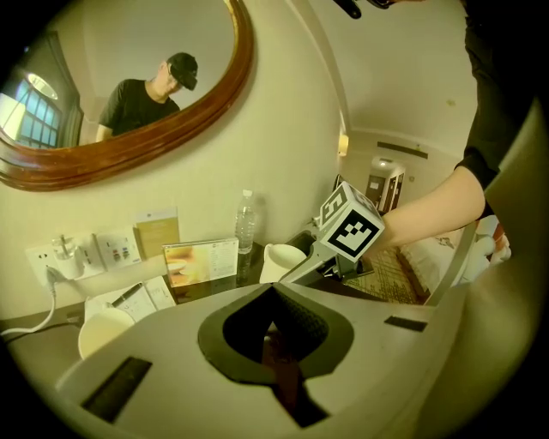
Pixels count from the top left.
Q: Taking depth into account, what's the distance between pixel (235, 144) and pixel (317, 190) in meters?
A: 1.057
Q: Compute the depth of pixel (343, 183) in camera coordinates. (Unit: meters)
A: 0.173
Q: How far into the scene is pixel (185, 177), counting from the camera in meters?
A: 0.278
Q: Tell me the distance between the camera and pixel (235, 144). (Unit: meters)
A: 0.366
